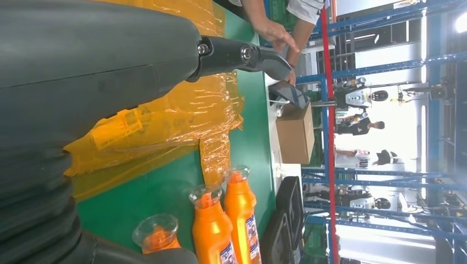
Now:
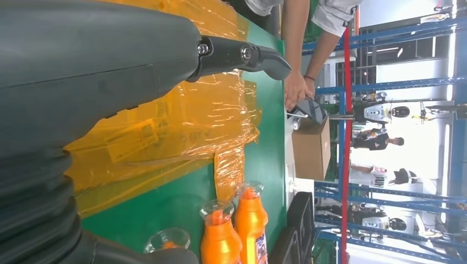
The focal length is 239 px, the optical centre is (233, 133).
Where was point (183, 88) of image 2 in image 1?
hidden
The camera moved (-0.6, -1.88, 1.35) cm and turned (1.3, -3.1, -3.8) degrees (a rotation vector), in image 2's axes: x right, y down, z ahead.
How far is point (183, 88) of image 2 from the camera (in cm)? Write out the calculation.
In image 1: hidden, so can't triangulate
Depth by eye ≈ 37.2 cm
